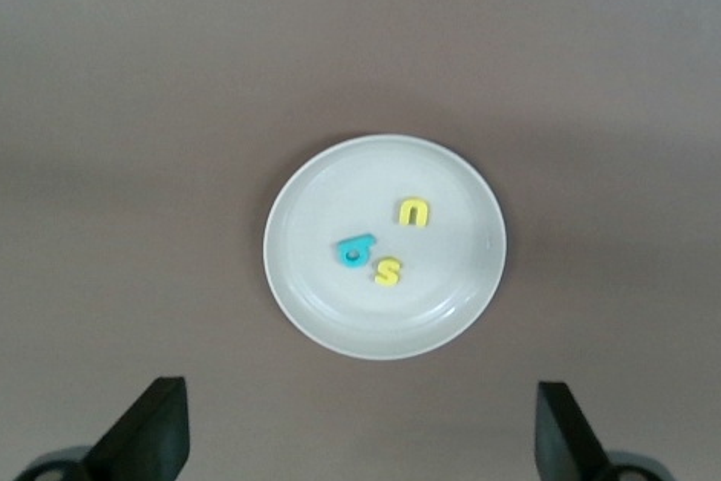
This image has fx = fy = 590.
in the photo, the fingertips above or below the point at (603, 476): above
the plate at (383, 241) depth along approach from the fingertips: 13.3 inches
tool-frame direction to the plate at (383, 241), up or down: down
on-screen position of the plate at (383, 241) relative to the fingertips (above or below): above
